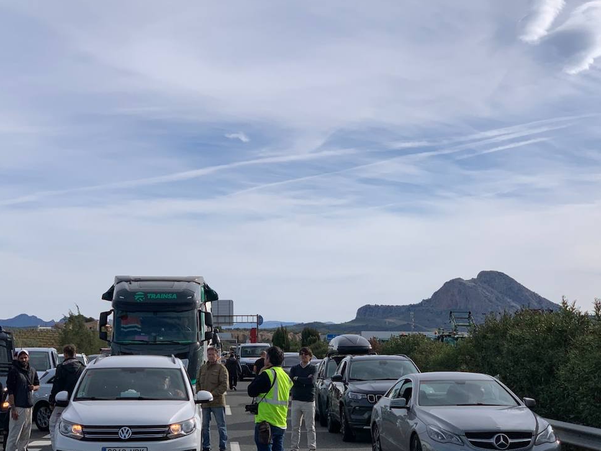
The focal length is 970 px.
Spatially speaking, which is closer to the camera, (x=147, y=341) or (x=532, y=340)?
(x=532, y=340)

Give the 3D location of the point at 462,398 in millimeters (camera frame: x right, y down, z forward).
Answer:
(2256, 2415, 13502)

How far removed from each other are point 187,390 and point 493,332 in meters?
11.9

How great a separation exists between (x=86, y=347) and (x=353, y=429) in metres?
48.6

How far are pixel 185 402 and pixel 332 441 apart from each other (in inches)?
298

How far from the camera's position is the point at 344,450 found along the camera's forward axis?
17.5 metres

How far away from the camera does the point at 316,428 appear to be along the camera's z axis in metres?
24.0

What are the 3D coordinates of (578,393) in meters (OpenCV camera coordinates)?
(4.07, 2.46, 14.21)

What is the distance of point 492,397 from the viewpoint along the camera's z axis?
13.5 metres

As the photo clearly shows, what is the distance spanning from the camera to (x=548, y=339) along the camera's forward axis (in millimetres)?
18070

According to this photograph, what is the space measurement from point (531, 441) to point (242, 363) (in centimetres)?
4410

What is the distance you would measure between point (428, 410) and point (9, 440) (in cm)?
625

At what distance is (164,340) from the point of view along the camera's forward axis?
24.1 metres

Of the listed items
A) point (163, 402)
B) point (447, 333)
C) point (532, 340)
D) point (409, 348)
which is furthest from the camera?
point (447, 333)

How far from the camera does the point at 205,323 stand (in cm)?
2549

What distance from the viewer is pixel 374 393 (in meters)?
19.0

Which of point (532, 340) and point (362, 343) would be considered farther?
point (362, 343)

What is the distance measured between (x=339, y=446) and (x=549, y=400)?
4062 mm

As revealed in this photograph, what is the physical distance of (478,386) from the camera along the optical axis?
13.9 meters

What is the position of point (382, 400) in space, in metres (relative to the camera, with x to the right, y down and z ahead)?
(1.30, 2.76, 15.21)

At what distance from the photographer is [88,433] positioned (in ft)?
37.0

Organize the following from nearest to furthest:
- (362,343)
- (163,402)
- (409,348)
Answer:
(163,402), (362,343), (409,348)

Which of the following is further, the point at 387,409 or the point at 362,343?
the point at 362,343
